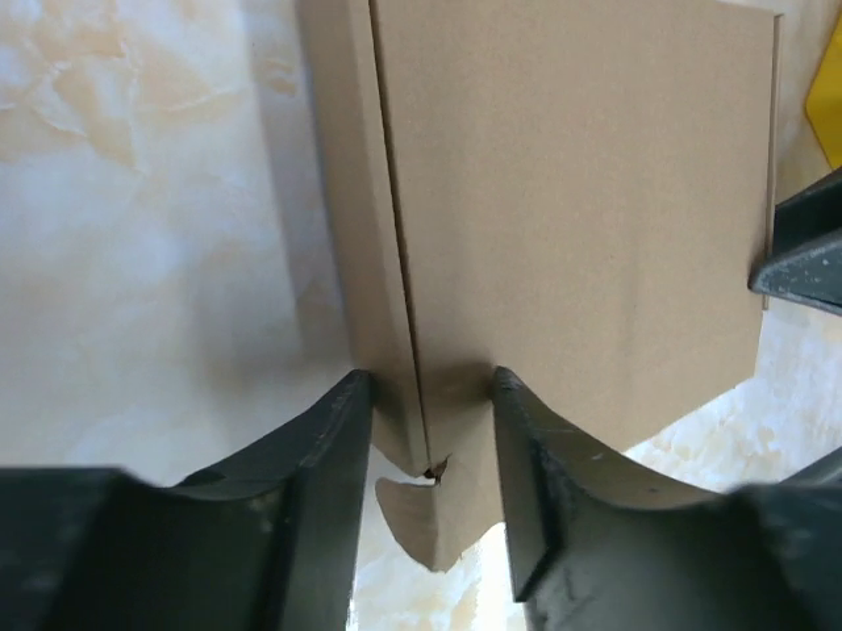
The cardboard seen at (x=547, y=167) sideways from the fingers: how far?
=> 3.4 cm to the right
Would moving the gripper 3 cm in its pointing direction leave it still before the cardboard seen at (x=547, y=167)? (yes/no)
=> Yes
